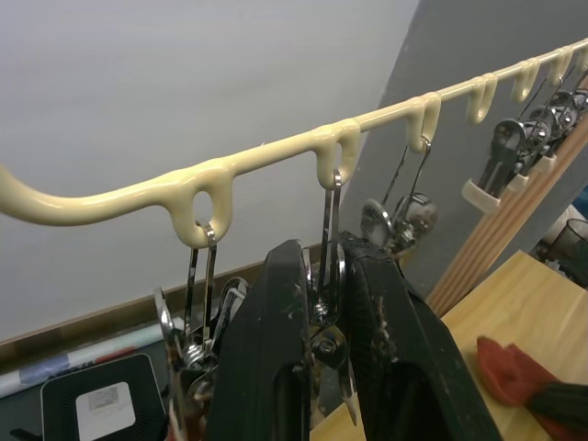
Estimate how far from the lens the silver clip at (330,304) is. Round it.
Its depth is about 9 cm.
Between the surface at (498,278) and the surface at (345,317), what's closest to the camera?
Looks like the surface at (345,317).
Order the surface at (512,401) and the surface at (446,343) by distance to the camera: which is closest?
The surface at (446,343) is in front.
depth check: the surface at (562,370) vs the surface at (386,308), which is farther
Probably the surface at (562,370).
Tell me the distance from the viewpoint to the surface at (299,259). Round it.
8 cm from the camera.
